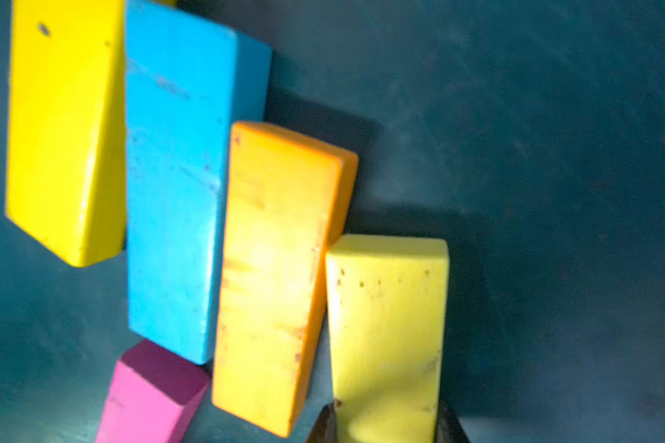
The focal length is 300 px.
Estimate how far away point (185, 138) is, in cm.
7.6
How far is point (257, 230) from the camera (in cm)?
7.7
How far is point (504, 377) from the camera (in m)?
0.09
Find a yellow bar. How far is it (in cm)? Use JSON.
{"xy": [65, 124], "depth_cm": 8.1}
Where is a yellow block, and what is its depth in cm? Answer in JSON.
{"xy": [386, 273], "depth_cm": 7.0}
